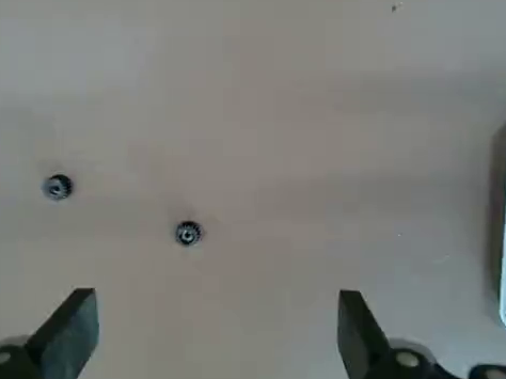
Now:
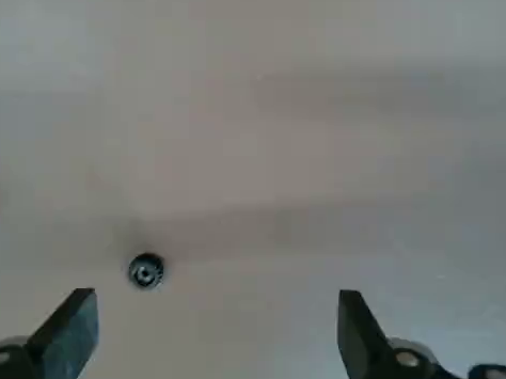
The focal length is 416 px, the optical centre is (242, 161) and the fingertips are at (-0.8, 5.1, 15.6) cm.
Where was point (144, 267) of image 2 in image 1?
[186, 230]
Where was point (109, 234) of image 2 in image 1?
[161, 206]
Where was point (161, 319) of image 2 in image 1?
[198, 271]
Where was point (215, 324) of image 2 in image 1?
[238, 274]
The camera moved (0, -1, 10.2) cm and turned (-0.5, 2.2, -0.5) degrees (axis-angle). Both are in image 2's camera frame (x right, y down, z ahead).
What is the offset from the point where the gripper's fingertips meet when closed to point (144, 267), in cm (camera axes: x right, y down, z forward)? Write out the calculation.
Same point in image 1: (186, 230)
Lens distortion: small
Without the rotation = (186, 230) rotated by (0.5, -2.2, 0.5) degrees = (169, 226)
Parallax in y = 226 - 267 = -41 px
Pixels from centre = 226 - 161 = 65 px
Depth = (focal length * move down - pixels from centre * move ahead) / parallax = (416 * (-1) - 65 * 10.2) / (-41) = (-416 - 663) / (-41) = -1079 / (-41) = 26.3 cm
Right of the camera = (x - centre x) * depth / focal length = (144 - 242) * 26.3 / 416 = -6.2 cm
Down from the camera = (y - centre y) * depth / focal length = (267 - 161) * 26.3 / 416 = 6.7 cm
Offset = (right, down, depth) - fingertips = (-6.2, 6.7, 26.3) - (-0.8, 5.1, 15.6) = (-5.4, 1.6, 10.7) cm
Is that point where the fingertips would close? no
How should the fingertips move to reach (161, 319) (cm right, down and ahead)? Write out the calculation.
Same point in image 1: (198, 271)
Lens distortion: small
Without the rotation = (198, 271) rotated by (0.5, -2.2, 0.5) degrees = (181, 267)
Parallax in y = 267 - 319 = -52 px
Pixels from centre = 267 - 161 = 106 px
Depth = (focal length * move down - pixels from centre * move ahead) / parallax = (416 * (-1) - 106 * 10.2) / (-52) = (-416 - 1081.2) / (-52) = -1497.2 / (-52) = 28.8 cm
Right of the camera = (x - centre x) * depth / focal length = (161 - 242) * 28.8 / 416 = -5.6 cm
Down from the camera = (y - centre y) * depth / focal length = (319 - 161) * 28.8 / 416 = 10.9 cm
Offset = (right, down, depth) - fingertips = (-5.6, 10.9, 28.8) - (-0.8, 5.1, 15.6) = (-4.8, 5.8, 13.2) cm
Is that point where the fingertips would close? no
